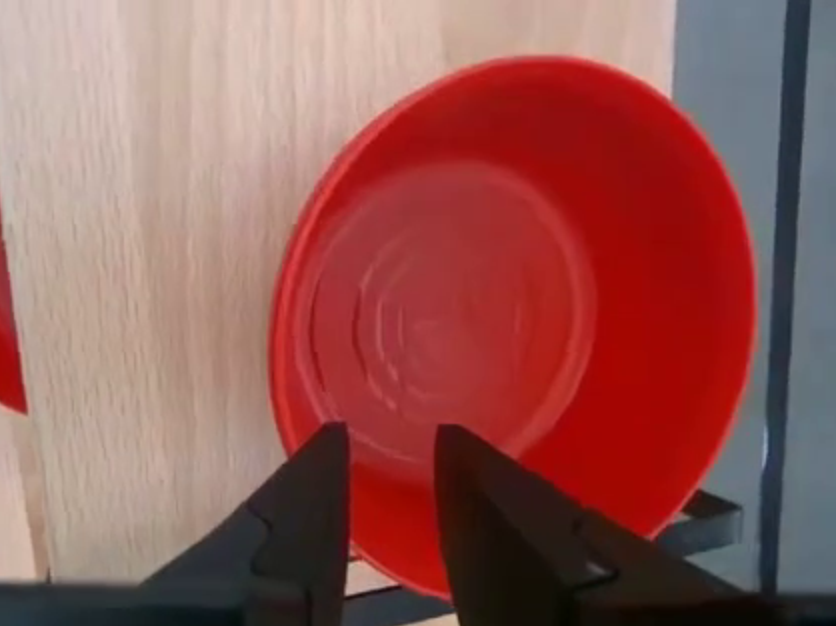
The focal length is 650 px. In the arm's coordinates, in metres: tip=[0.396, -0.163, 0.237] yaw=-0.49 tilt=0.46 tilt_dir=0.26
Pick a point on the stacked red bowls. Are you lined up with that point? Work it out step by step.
Stacked red bowls: pixel (521, 319)
Going straight down, the gripper lands at: (264, 410)
Offset right in the image ≈ 0.070 m
Offset up in the image ≈ 0.028 m
Image right, in the arm's axes = (cos(yaw), sin(yaw)) = (cos(-0.49), sin(-0.49)) = (0.882, -0.471)
Image up, in the arm's axes = (-sin(yaw), cos(yaw)) = (0.471, 0.882)
Move = offset right × image right + offset up × image up = 0.070 × (0.882, -0.471) + 0.028 × (0.471, 0.882) = (0.075, -0.008) m
Goal = tip + move = (0.396, -0.163) + (0.075, -0.008) = (0.471, -0.171) m
Distance to move = √(0.075² + (-0.008)²) = 0.075 m
Lined up (within 0.02 m)? 0.075 ≥ 0.02, so no
